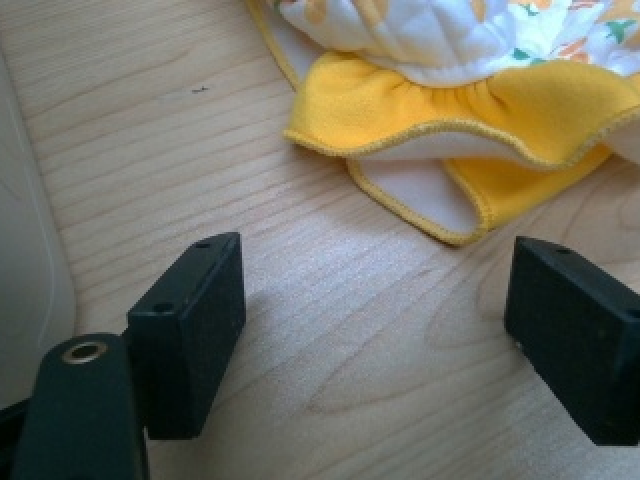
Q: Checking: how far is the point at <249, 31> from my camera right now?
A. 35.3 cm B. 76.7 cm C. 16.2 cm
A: C
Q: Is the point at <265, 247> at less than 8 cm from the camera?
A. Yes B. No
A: B
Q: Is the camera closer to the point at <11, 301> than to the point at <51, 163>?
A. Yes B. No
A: A
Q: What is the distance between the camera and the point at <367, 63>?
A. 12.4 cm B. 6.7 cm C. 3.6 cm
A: A
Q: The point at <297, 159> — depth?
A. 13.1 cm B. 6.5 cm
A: A
